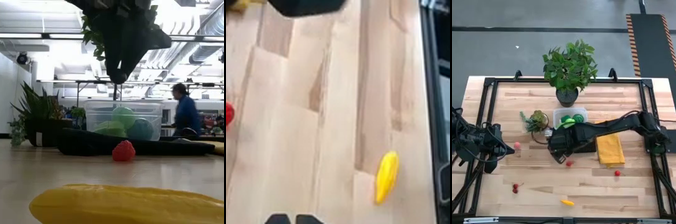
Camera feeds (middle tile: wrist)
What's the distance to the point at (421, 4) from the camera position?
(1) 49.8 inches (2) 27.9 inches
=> (2)
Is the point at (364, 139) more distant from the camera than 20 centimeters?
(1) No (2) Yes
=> (2)
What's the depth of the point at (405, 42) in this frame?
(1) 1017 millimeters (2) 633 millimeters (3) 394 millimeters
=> (2)
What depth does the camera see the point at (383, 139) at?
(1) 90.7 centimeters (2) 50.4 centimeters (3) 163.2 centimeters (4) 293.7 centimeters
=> (2)
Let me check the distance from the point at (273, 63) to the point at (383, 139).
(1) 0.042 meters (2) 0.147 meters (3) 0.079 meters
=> (2)
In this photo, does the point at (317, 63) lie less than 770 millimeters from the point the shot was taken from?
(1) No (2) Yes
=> (2)
